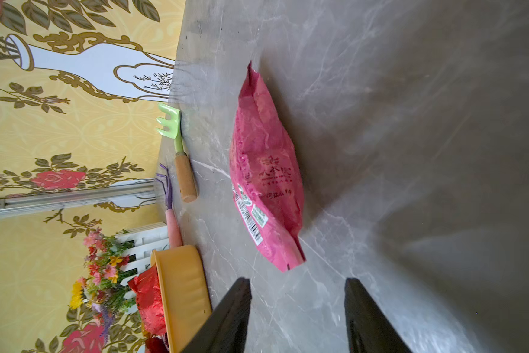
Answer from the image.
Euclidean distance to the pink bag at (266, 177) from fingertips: 53 millimeters
